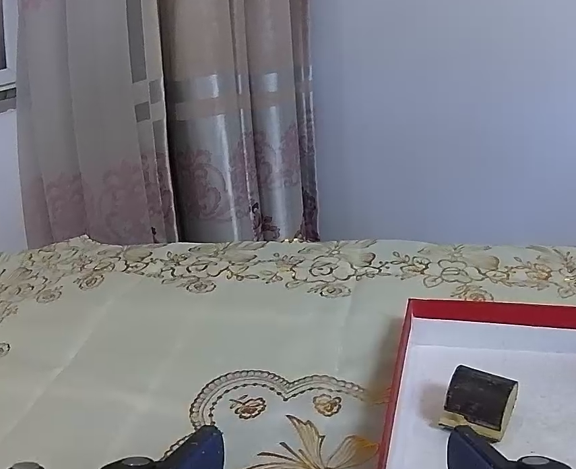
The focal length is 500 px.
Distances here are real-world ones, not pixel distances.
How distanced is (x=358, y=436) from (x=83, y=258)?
41.7cm

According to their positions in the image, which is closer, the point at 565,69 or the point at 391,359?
the point at 391,359

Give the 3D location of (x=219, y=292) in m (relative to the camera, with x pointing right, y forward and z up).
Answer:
(-0.060, 0.435, -0.049)

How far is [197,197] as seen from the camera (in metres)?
0.85

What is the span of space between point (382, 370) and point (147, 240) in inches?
21.89

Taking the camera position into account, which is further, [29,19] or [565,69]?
[565,69]

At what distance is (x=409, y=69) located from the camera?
1.08m

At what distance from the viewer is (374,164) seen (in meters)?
1.20

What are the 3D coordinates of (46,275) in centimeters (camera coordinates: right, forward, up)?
(-26.3, 50.2, -3.6)

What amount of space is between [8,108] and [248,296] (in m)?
0.66

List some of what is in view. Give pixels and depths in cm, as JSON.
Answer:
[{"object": "floral tablecloth", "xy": [106, 351], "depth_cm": 36.1}]

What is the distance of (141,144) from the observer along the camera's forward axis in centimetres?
77.7

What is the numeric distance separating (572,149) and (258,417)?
0.93m

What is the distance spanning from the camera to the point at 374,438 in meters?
0.26

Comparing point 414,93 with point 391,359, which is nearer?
point 391,359

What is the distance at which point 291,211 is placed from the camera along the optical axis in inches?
42.04

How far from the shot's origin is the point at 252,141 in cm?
98.5

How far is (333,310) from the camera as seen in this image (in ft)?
1.28
